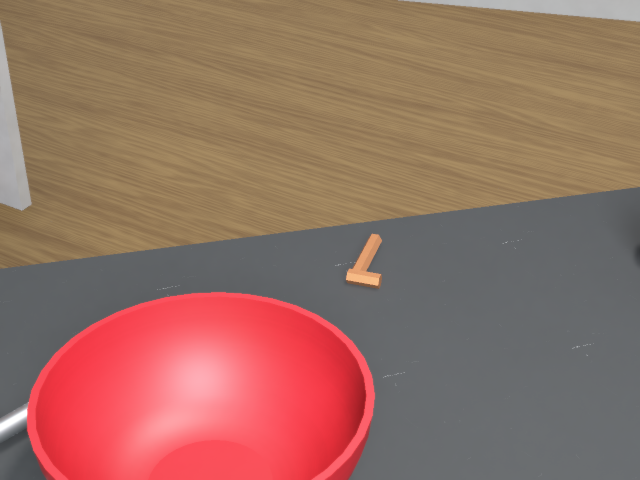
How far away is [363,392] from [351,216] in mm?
2498

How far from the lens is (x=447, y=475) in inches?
17.91

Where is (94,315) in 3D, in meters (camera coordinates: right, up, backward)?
(-0.107, -0.036, -0.545)

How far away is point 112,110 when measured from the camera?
3.435 metres

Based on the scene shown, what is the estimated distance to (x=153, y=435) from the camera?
0.467m

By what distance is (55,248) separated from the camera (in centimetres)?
280.9

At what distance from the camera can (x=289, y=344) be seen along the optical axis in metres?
0.470

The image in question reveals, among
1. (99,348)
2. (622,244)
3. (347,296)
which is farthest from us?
(622,244)

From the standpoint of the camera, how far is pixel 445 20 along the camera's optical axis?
13.118ft

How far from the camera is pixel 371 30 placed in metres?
3.929

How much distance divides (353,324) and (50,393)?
0.159 metres

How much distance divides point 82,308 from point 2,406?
0.241 feet

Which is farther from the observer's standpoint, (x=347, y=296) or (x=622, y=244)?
(x=622, y=244)

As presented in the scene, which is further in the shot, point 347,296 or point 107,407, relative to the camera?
point 347,296

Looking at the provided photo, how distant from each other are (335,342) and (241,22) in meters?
3.646

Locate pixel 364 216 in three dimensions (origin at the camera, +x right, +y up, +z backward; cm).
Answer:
(11.3, 6.0, -292.1)

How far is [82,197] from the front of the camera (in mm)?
3012

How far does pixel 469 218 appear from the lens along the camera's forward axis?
615 millimetres

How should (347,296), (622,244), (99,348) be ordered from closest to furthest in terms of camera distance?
1. (99,348)
2. (347,296)
3. (622,244)

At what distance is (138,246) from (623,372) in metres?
2.378

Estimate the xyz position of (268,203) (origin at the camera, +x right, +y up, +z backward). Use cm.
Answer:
(-13.4, 9.5, -297.9)

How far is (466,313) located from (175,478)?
169 millimetres
